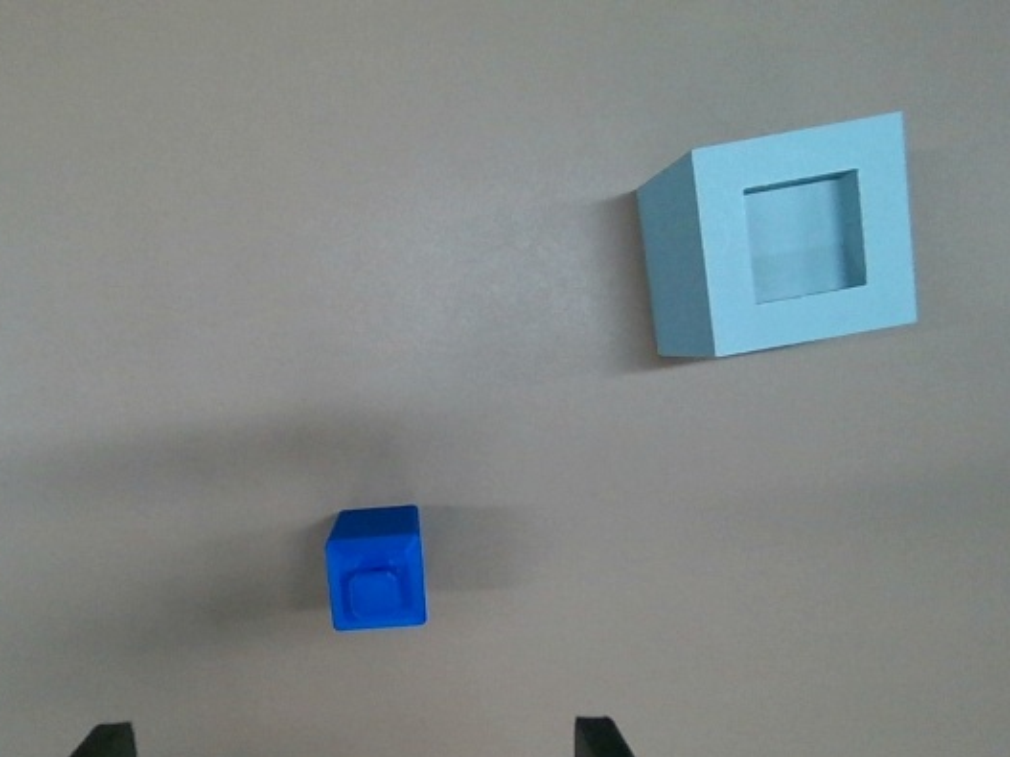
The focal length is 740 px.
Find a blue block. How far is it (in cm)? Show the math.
Location: (777, 238)
Opposite edges: (763, 138), (799, 342)
Apparent size = √((799 − 763)² + (342 − 138)²) = 207 px
Physical size ≈ 8.9 cm
Distance from the camera = focal length × physical size ÷ apparent size = 740 × 8.9 ÷ 207 = 31.8 cm
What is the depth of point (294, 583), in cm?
42.4
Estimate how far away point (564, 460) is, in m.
0.41
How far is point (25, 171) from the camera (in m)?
0.39
